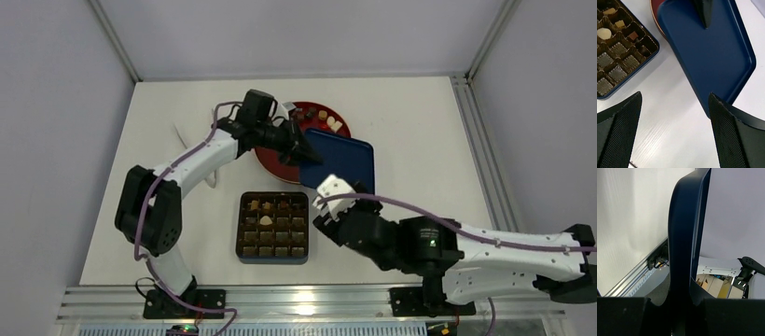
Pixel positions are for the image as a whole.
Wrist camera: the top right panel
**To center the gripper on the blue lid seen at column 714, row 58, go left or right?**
Right

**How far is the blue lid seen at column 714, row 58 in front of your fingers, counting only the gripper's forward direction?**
~3.6 inches

